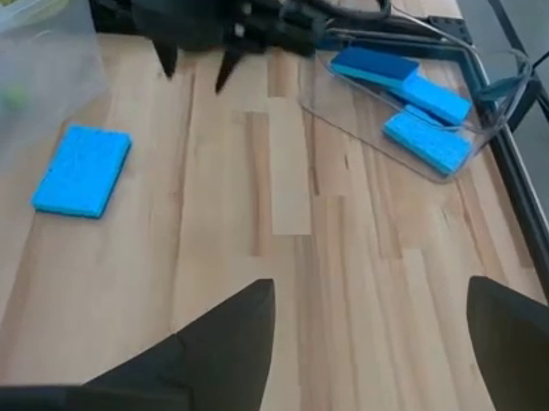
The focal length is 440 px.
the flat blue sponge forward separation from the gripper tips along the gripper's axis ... 0.335 metres.
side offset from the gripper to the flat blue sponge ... Left by 0.265 metres.
